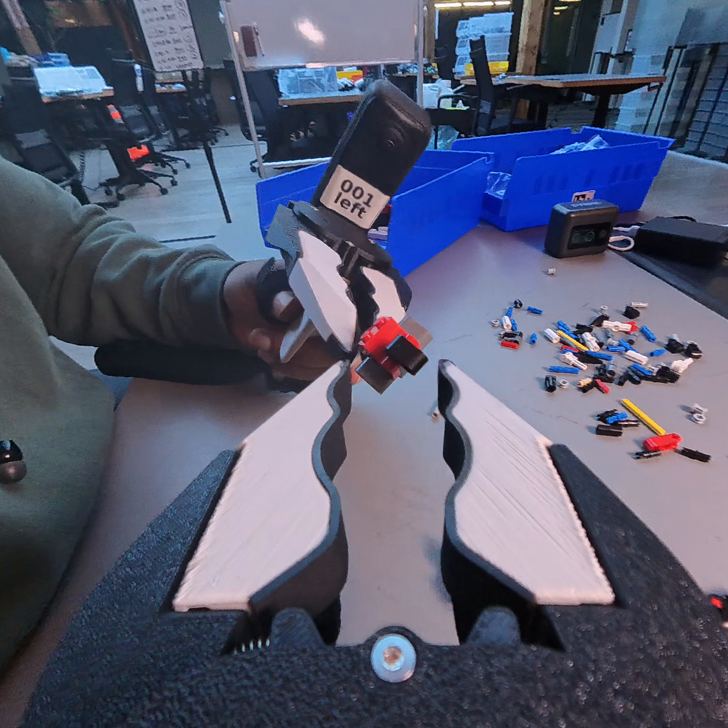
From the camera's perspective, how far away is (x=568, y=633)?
5.2 cm

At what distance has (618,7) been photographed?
5.06 m

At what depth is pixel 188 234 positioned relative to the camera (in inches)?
124.60

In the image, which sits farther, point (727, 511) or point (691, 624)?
point (727, 511)

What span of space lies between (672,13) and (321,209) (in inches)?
247.80

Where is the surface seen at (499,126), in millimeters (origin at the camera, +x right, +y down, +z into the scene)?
(1096, -1837, 3230)

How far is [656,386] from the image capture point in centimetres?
30.0

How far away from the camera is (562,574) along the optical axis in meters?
0.06

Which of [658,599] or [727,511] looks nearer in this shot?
[658,599]

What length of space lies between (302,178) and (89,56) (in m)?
6.15

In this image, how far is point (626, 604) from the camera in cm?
5.5

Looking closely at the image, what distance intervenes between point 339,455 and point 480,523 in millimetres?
47

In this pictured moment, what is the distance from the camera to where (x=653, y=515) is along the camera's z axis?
0.684 ft

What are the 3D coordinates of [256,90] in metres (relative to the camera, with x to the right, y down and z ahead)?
(-0.651, -1.710, 2.782)

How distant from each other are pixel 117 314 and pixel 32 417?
0.459ft

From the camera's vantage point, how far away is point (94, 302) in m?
0.37

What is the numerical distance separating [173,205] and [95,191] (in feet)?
3.15

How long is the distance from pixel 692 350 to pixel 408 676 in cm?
39.8

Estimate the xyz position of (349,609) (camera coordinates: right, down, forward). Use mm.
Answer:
(-6, 125, 188)

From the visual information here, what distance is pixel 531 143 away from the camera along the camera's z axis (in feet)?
2.47
